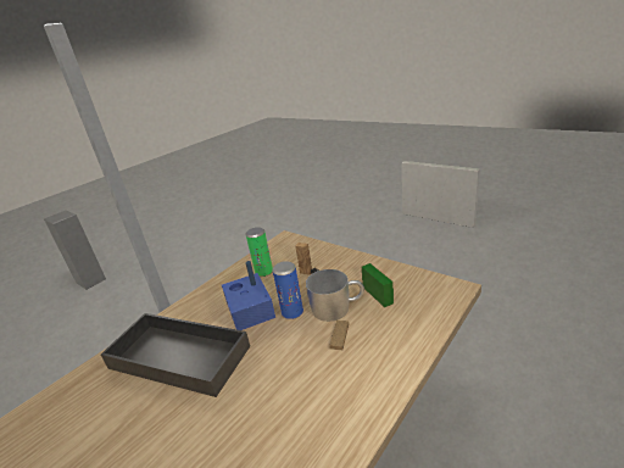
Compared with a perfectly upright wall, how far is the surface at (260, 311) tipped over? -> 1°
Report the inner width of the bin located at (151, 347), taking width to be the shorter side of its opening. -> 0.126 m
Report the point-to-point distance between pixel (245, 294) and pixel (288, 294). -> 0.124 m
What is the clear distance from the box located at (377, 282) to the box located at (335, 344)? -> 0.098 m
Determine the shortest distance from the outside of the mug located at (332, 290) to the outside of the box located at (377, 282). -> 0.028 m
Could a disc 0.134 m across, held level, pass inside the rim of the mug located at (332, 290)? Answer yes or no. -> No
